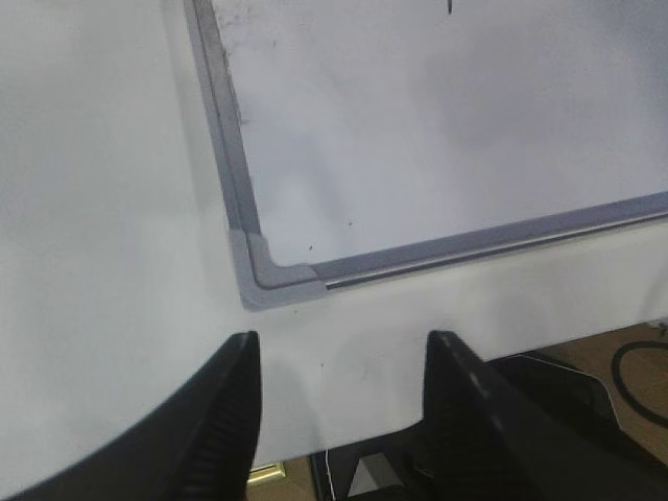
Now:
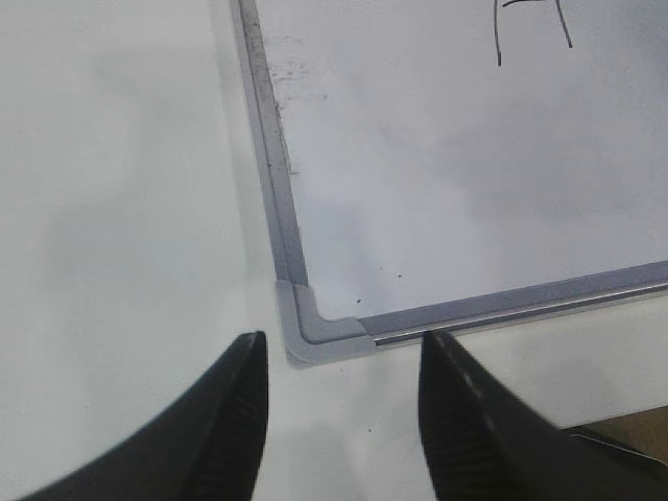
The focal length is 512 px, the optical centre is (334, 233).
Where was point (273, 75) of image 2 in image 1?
[220, 19]
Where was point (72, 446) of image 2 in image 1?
[35, 393]
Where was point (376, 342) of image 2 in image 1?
[327, 286]
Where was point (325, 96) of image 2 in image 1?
[273, 42]
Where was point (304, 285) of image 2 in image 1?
[257, 234]
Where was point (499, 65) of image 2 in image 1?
[450, 13]
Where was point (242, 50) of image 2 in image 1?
out of view
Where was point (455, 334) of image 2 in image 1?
[401, 276]
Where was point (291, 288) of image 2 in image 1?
[244, 237]
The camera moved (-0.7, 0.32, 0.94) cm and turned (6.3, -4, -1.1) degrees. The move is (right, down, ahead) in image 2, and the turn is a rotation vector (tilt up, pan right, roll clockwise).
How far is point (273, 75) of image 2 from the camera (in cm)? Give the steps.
In image 1: (220, 19)
Lens distortion: small
With the camera's turn undone = (220, 19) rotated by (-6.3, 4, 1.1) degrees = (264, 83)
Parallax in x = 264 - 273 = -9 px, too small to triangulate
Estimated depth ≈ 34.0 cm
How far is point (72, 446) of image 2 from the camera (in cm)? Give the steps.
In image 1: (35, 393)
Lens distortion: small
With the camera's turn undone = (35, 393) rotated by (-6.3, 4, 1.1) degrees = (67, 444)
Parallax in x = 67 - 72 = -5 px, too small to triangulate
Estimated depth ≈ 26.4 cm
